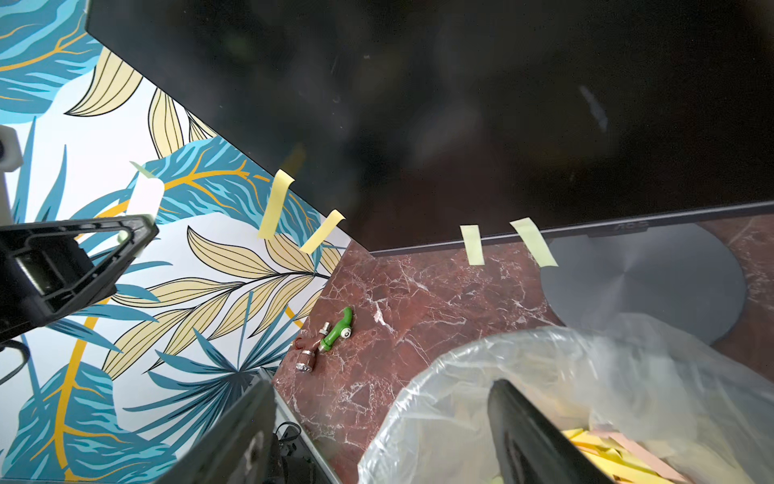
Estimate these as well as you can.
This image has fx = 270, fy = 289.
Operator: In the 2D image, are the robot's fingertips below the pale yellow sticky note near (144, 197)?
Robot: Yes.
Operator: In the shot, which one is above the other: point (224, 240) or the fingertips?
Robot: In the shot, point (224, 240) is above the fingertips.
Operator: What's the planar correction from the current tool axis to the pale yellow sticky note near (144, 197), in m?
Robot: Move 0.18 meters left and 0.02 meters up.
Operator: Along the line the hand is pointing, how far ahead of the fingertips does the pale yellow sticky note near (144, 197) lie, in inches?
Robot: Roughly 5 inches.
